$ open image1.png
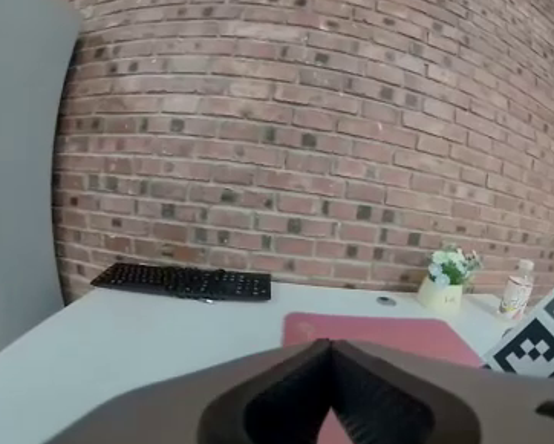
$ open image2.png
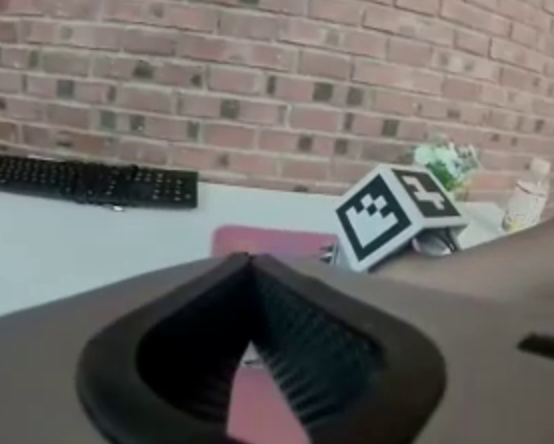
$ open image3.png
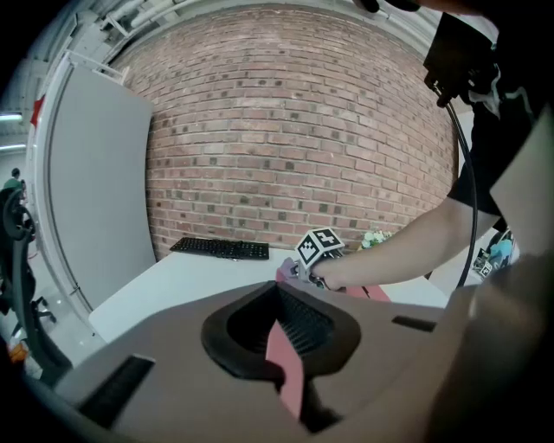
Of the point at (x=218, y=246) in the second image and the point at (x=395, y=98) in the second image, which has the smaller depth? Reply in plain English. The point at (x=218, y=246) in the second image is in front.
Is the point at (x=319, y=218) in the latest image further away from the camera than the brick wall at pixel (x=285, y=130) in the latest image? yes
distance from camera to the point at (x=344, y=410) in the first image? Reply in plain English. The depth is 8 centimetres.
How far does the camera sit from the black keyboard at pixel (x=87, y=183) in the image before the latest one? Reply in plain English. Its depth is about 49 centimetres.
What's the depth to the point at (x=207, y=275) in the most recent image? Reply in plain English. 40 centimetres, roughly.
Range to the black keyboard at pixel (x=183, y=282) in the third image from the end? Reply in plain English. Somewhere near 55 centimetres.
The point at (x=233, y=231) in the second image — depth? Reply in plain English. Maybe 52 centimetres.
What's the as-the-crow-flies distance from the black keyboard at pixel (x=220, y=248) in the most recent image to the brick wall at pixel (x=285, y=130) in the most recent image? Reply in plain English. About 60 centimetres apart.
